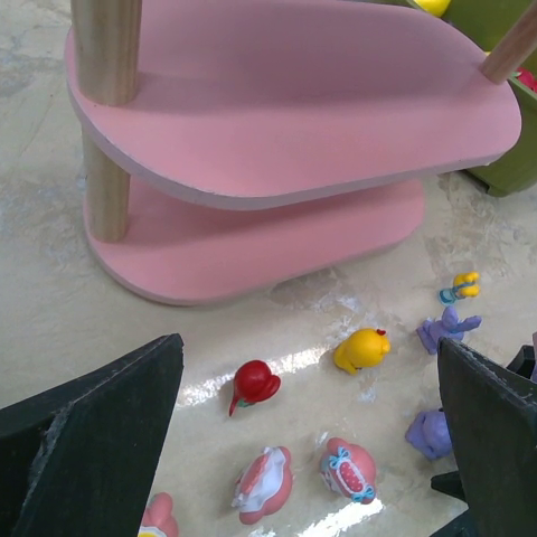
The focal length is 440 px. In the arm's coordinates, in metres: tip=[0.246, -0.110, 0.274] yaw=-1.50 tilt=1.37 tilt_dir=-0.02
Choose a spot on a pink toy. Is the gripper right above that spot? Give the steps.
Pink toy: at (263, 489)
Spot straight below the gripper: (195, 444)
Offset right in the picture ~ 0.045 m
Offset up in the picture ~ -0.035 m
Picture right, in the arm's axes = (cos(yaw), sin(yaw)) = (cos(-1.50), sin(-1.50)) = (0.071, -0.997)
Picture up, in the arm's axes = (-sin(yaw), cos(yaw)) = (0.997, 0.071)
Move = offset right * picture right + offset up * picture up = 0.045 * (0.071, -0.997) + (-0.035) * (0.997, 0.071) = (-0.032, -0.047) m
New position = tip + move = (0.246, -0.110) + (-0.032, -0.047) = (0.214, -0.157) m
Distance to move = sqrt((-0.032)**2 + (-0.047)**2) = 0.057 m
Lined up (within 0.02 m)? 0.057 >= 0.02, so no
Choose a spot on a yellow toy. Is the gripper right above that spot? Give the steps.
Yellow toy: at (365, 347)
Spot straight below the gripper: (195, 444)
Offset right in the picture ~ 0.135 m
Offset up in the picture ~ 0.087 m
Picture right, in the arm's axes = (cos(yaw), sin(yaw)) = (cos(-1.50), sin(-1.50)) = (0.071, -0.997)
Picture up, in the arm's axes = (-sin(yaw), cos(yaw)) = (0.997, 0.071)
Move = offset right * picture right + offset up * picture up = 0.135 * (0.071, -0.997) + 0.087 * (0.997, 0.071) = (0.096, -0.128) m
New position = tip + move = (0.246, -0.110) + (0.096, -0.128) = (0.342, -0.238) m
Distance to move = sqrt(0.096**2 + (-0.128)**2) = 0.160 m
Lined up (within 0.02 m)? 0.160 >= 0.02, so no
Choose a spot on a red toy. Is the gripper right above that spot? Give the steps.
Red toy: at (255, 385)
Spot straight below the gripper: (195, 444)
Offset right in the picture ~ 0.035 m
Offset up in the picture ~ 0.042 m
Picture right, in the arm's axes = (cos(yaw), sin(yaw)) = (cos(-1.50), sin(-1.50)) = (0.071, -0.997)
Picture up, in the arm's axes = (-sin(yaw), cos(yaw)) = (0.997, 0.071)
Move = offset right * picture right + offset up * picture up = 0.035 * (0.071, -0.997) + 0.042 * (0.997, 0.071) = (0.044, -0.032) m
New position = tip + move = (0.246, -0.110) + (0.044, -0.032) = (0.290, -0.142) m
Distance to move = sqrt(0.044**2 + (-0.032)**2) = 0.054 m
Lined up (within 0.02 m)? 0.054 >= 0.02, so no
